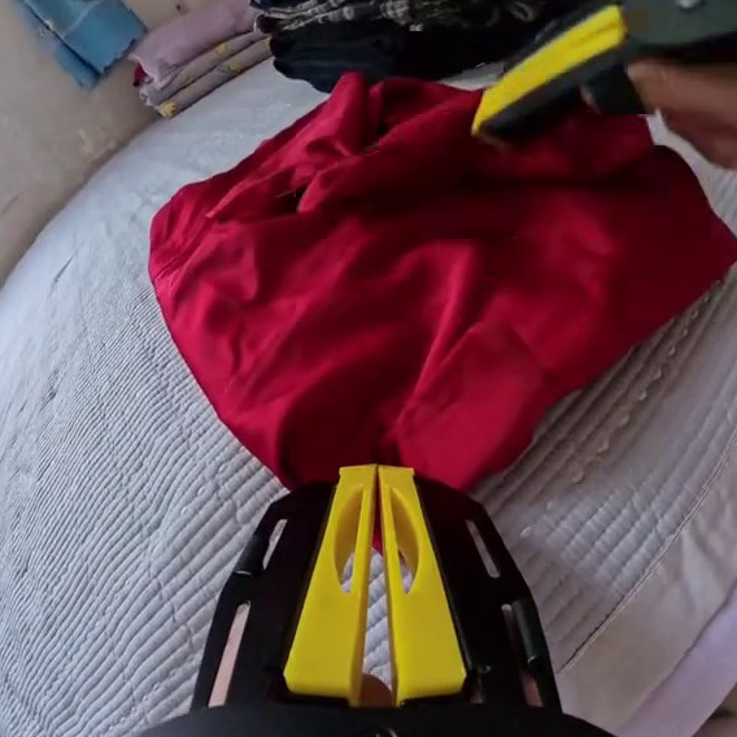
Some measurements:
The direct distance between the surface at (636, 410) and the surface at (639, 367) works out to 0.030 m.
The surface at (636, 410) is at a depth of 0.178 m.
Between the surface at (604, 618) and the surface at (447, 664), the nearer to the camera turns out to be the surface at (447, 664).
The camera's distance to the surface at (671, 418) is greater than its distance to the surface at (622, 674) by 0.058 m.
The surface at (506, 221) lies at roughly 0.242 m from the camera.
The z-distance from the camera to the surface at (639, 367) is 0.190 m.
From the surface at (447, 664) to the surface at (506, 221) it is 0.262 m.
